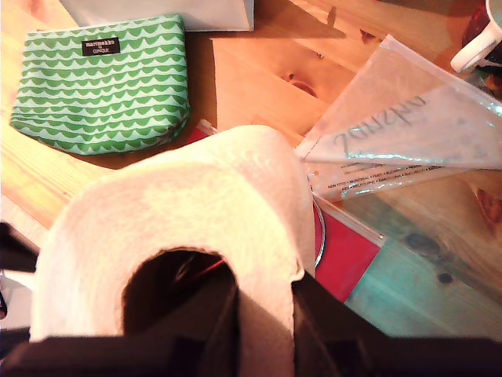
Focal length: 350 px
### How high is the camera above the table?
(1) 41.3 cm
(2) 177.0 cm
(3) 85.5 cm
1

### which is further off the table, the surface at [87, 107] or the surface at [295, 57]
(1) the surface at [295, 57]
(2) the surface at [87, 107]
2

